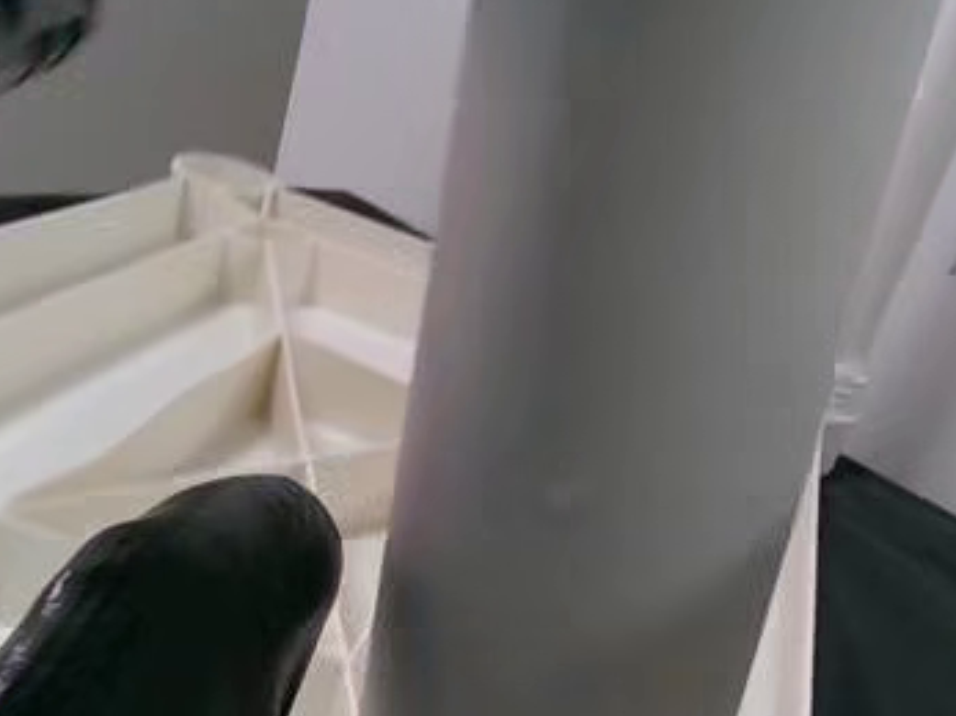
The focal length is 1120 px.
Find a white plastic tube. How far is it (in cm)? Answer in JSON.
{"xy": [695, 50], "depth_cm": 7.4}
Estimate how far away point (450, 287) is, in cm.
8.2
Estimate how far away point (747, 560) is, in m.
0.085
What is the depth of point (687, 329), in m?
0.075
